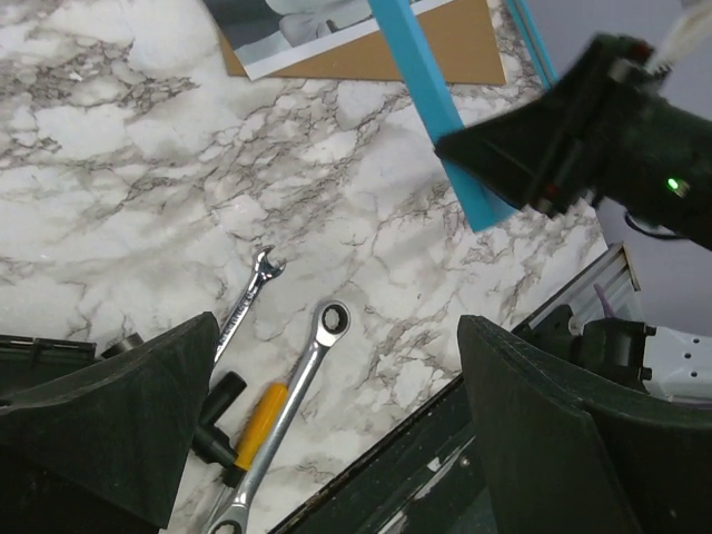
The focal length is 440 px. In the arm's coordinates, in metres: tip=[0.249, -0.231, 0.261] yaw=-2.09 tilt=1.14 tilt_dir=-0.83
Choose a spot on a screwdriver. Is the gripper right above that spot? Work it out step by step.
Screwdriver: pixel (258, 427)
Where the gripper would land: (183, 339)
Gap right in the image ≈ 0.061 m
Gap up in the image ≈ -0.073 m
Image right, in the arm's axes = (cos(yaw), sin(yaw)) = (cos(-2.09), sin(-2.09)) = (-0.496, -0.868)
Image up, in the arm's axes = (-sin(yaw), cos(yaw)) = (0.868, -0.496)
Move = gap right · image right + gap up · image up = 0.061 · (-0.496, -0.868) + (-0.073) · (0.868, -0.496) = (-0.094, -0.017) m
Goal = tip + move = (0.249, -0.231) + (-0.094, -0.017) = (0.155, -0.248) m
Distance to move = √((-0.094)² + (-0.017)²) = 0.096 m
Lined up (within 0.02 m)? 0.096 ≥ 0.02, so no
